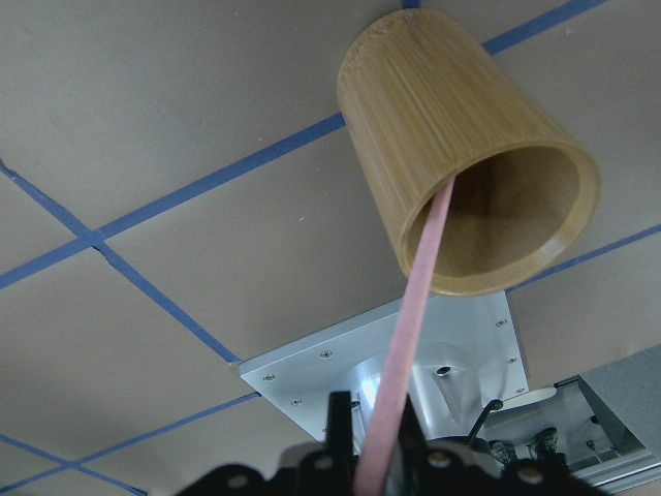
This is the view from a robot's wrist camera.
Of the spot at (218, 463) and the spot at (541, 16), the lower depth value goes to the spot at (541, 16).
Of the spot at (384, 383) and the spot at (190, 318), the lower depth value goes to the spot at (384, 383).
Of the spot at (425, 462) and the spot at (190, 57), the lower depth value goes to the spot at (425, 462).
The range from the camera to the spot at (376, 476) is 0.119 metres.
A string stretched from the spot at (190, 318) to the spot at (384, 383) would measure 0.290 metres.
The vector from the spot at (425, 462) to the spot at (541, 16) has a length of 0.255 metres.
